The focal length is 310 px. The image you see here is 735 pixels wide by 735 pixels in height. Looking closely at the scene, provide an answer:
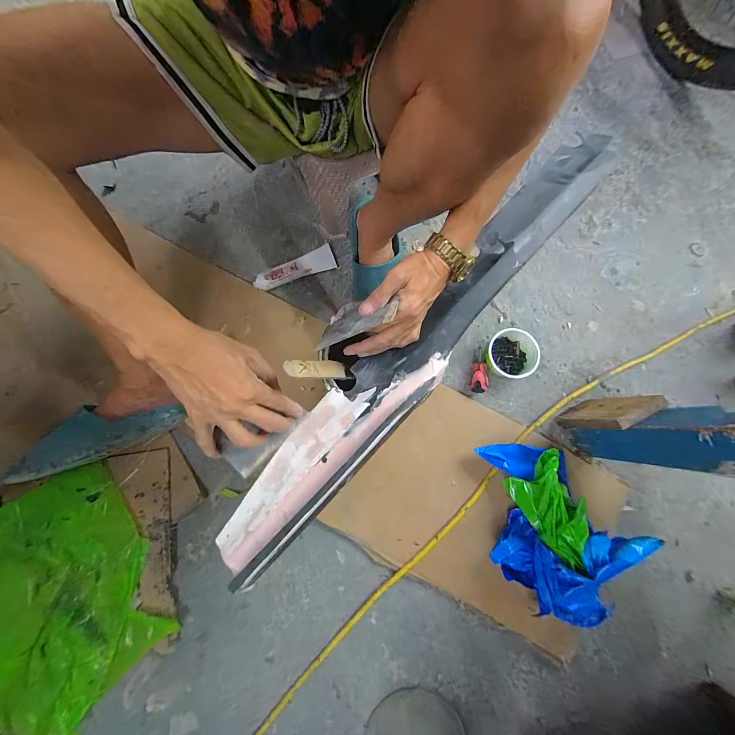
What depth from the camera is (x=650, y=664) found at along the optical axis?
0.54 m

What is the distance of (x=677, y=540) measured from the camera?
0.57 m

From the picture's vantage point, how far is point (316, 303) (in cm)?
65.3

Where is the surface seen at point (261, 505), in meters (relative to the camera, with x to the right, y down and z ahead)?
(-0.122, 0.158, 0.360)

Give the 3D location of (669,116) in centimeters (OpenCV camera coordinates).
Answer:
(73.2, -60.8, 76.0)

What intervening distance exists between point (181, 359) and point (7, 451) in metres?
0.59

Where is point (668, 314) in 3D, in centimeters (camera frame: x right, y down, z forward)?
(63.4, -11.1, 66.1)

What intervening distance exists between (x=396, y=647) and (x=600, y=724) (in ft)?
1.10

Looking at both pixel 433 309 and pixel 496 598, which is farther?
pixel 496 598

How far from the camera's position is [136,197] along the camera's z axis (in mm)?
685

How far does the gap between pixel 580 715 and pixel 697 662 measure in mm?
222

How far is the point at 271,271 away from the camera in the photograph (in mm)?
629

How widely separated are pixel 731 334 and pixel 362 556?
903 millimetres

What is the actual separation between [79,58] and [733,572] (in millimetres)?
1177

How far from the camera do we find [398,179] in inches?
13.66

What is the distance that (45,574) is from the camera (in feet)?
1.73

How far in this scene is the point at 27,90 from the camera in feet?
1.02

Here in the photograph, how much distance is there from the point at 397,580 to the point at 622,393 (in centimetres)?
56.0

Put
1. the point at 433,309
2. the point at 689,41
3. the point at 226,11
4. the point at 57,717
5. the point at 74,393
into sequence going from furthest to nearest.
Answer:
1. the point at 689,41
2. the point at 74,393
3. the point at 57,717
4. the point at 433,309
5. the point at 226,11

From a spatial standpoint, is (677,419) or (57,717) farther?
(57,717)

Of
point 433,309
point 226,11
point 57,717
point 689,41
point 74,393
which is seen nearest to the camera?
point 226,11

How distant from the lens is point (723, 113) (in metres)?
0.77

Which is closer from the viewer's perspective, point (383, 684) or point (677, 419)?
point (677, 419)
